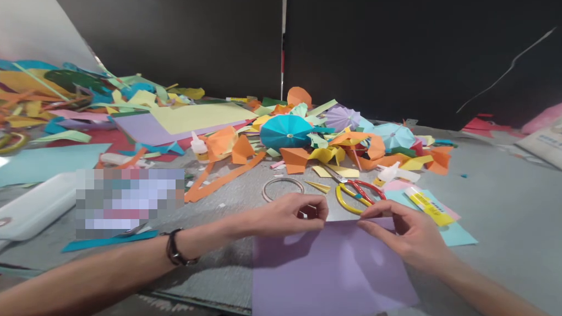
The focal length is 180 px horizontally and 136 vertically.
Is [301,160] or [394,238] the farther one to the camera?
[301,160]

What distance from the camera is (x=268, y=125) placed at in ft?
1.472

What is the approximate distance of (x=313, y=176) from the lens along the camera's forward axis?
16.26 inches

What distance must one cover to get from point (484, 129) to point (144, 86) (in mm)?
1493

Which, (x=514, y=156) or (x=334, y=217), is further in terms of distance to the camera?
(x=514, y=156)

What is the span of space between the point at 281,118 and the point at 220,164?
207 mm

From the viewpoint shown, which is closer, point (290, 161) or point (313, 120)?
point (290, 161)

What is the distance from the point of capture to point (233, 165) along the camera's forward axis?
0.453m

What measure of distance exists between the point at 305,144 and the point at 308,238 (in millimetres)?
303

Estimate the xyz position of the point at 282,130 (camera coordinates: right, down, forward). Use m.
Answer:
(0.006, -0.091, 0.443)

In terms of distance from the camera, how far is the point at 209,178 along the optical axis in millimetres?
404

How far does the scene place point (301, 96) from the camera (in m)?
0.717

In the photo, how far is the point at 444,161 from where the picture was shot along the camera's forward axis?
1.551 feet

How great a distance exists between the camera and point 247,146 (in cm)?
44.7

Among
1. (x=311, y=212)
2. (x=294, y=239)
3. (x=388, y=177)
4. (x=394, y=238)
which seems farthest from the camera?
(x=388, y=177)

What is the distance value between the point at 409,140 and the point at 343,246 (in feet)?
1.499

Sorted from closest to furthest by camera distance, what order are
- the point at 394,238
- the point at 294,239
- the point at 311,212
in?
the point at 394,238, the point at 294,239, the point at 311,212

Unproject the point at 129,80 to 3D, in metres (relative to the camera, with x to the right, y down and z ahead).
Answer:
(-0.574, -0.396, 0.781)

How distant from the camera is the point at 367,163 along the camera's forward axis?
43.8 cm

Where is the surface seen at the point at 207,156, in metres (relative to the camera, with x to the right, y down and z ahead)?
(-0.166, -0.003, 0.435)

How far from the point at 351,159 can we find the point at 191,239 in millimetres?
409

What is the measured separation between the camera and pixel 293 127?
44.9 cm

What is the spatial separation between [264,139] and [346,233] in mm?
324
